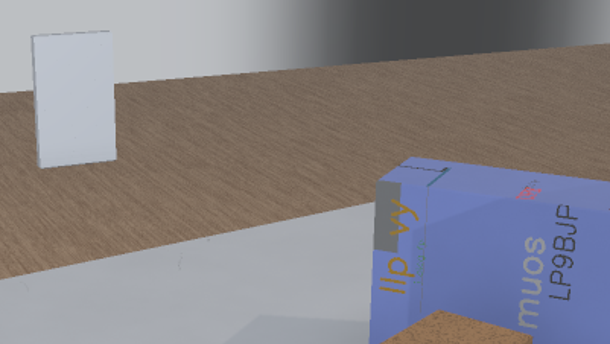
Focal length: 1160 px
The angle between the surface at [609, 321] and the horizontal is 90 deg.
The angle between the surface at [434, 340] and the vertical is 90 deg.
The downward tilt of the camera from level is 16 deg.
